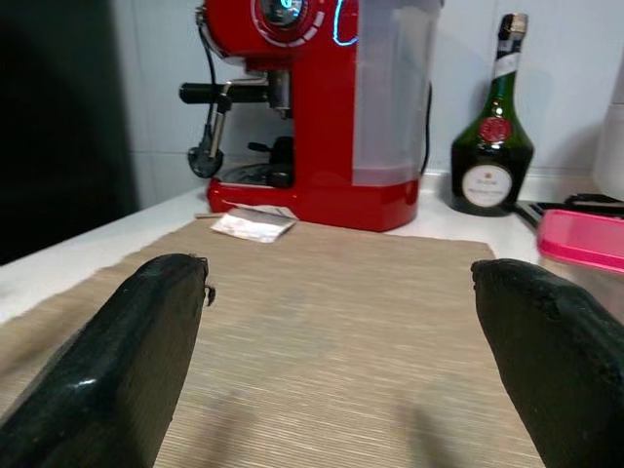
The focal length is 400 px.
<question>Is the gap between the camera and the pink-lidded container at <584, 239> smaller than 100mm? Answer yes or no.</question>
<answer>no</answer>
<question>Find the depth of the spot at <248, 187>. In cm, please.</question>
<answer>48.8cm.</answer>
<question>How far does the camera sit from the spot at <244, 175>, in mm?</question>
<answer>The camera is 557mm from the spot at <244, 175>.</answer>
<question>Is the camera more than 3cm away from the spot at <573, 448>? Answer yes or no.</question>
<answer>yes</answer>
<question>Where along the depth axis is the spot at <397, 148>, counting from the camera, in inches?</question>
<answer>17.3in from the camera.</answer>
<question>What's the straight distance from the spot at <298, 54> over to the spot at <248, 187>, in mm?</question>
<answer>Close to 166mm.</answer>
